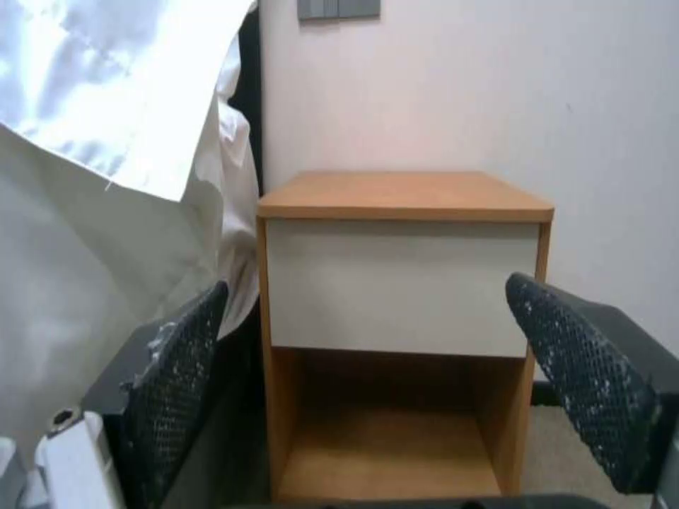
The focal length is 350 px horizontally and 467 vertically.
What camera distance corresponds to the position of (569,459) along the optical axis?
2.357ft

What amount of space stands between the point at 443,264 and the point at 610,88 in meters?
0.510

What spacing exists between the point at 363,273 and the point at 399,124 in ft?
1.167

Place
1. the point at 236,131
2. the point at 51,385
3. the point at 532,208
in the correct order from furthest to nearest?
the point at 236,131, the point at 532,208, the point at 51,385

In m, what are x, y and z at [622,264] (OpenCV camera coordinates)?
(0.613, 0.010, 0.740)

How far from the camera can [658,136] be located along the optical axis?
2.223 feet

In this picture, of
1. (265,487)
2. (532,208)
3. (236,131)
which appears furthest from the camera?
(265,487)

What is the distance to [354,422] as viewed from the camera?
705 millimetres

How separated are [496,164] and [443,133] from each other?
0.409ft

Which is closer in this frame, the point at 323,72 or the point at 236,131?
the point at 236,131

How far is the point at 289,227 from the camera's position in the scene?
1.553 feet

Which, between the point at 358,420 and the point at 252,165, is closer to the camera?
the point at 252,165

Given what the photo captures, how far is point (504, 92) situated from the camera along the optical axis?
0.693m

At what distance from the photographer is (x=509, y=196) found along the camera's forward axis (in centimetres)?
48.6

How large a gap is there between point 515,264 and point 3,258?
50.2cm

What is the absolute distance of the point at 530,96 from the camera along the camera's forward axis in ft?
2.262

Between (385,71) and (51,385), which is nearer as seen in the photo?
(51,385)

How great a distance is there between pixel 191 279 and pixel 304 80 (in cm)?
50.5

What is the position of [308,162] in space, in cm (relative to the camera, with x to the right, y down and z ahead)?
(-7.0, -16.1, 77.3)

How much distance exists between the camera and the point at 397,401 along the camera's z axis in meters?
0.756

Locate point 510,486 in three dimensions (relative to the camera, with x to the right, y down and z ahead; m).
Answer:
(0.267, 0.269, 0.535)

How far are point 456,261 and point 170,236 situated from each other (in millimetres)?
348

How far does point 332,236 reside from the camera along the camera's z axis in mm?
471
